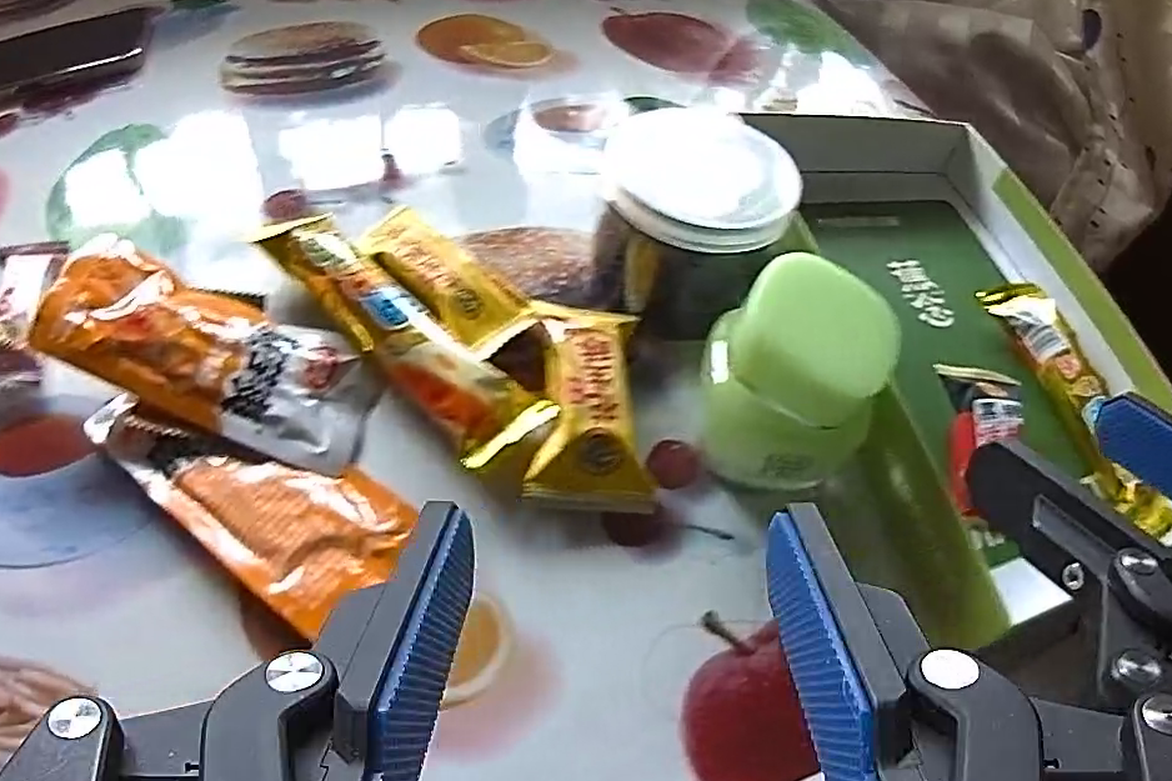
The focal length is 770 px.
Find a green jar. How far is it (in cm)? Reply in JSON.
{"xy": [795, 365], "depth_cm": 20.8}
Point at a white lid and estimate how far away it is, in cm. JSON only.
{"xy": [697, 179], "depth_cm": 26.1}
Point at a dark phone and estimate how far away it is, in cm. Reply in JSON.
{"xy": [88, 50], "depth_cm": 35.0}
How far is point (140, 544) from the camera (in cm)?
19.8
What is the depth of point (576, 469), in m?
0.232
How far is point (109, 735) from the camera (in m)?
0.062
